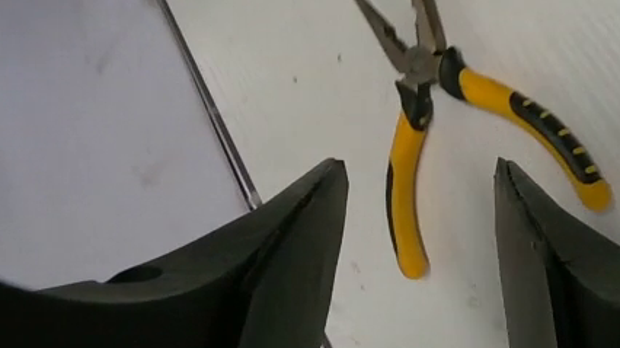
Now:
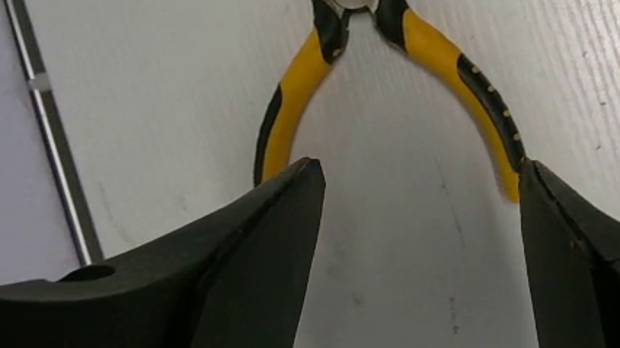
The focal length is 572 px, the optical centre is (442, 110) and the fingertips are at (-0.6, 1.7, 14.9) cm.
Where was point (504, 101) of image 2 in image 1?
[562, 122]
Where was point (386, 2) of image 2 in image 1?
[445, 69]
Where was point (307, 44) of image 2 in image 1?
[400, 121]
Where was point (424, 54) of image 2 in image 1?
[484, 101]
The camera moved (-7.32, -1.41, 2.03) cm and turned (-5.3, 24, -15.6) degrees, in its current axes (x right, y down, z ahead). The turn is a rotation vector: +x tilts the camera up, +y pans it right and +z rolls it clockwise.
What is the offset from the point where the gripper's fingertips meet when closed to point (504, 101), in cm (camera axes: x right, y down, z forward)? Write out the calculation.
Same point in image 1: (562, 122)
Lens distortion: small
With the camera's turn undone = (562, 122) rotated by (5.3, -24, 15.6) degrees = (321, 68)
Parallax in x = 321 - 504 = -183 px
Pixels from centre = 321 - 442 = -121 px
Depth = (focal length × move right - pixels from centre × move ahead) / parallax = (572 × (-7.32) - (-121) × 2.03) / (-183) = (-4187.04 - (-245.63)) / (-183) = -3941.41 / (-183) = 21.5 cm
Right of the camera = (x - centre x) × depth / focal length = (504 - 442) × 21.5 / 572 = 2.3 cm
Down from the camera = (y - centre y) × depth / focal length = (101 - 110) × 21.5 / 572 = -0.3 cm
Offset = (right, down, depth) - fingertips = (2.3, -0.3, 21.5) - (-0.6, 1.7, 14.9) = (2.9, -2.0, 6.6) cm
Would closing now pinch that exact spot? no
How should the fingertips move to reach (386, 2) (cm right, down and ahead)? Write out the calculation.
Same point in image 1: (445, 69)
Lens distortion: small
With the camera's turn undone = (445, 69) rotated by (5.3, -24, 15.6) degrees = (213, -23)
Parallax in x = 213 - 386 = -173 px
Pixels from centre = 213 - 442 = -229 px
Depth = (focal length × move right - pixels from centre × move ahead) / parallax = (572 × (-7.32) - (-229) × 2.03) / (-173) = (-4187.04 - (-464.87)) / (-173) = -3722.17 / (-173) = 21.5 cm
Right of the camera = (x - centre x) × depth / focal length = (386 - 442) × 21.5 / 572 = -2.1 cm
Down from the camera = (y - centre y) × depth / focal length = (2 - 110) × 21.5 / 572 = -4.1 cm
Offset = (right, down, depth) - fingertips = (-2.1, -4.1, 21.5) - (-0.6, 1.7, 14.9) = (-1.5, -5.8, 6.6) cm
Would closing now pinch that exact spot? no
